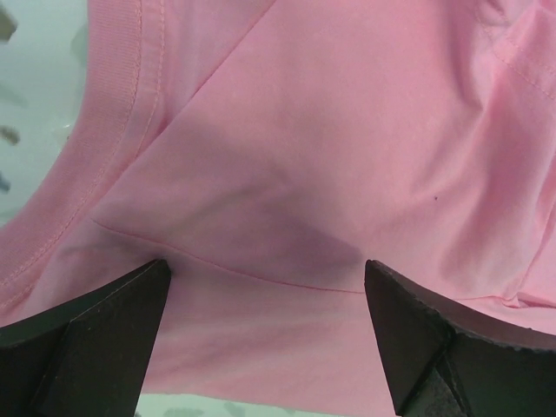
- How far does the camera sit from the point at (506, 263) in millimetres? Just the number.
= 177
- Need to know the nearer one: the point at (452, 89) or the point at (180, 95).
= point at (180, 95)
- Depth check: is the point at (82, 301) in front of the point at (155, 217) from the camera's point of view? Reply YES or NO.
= YES
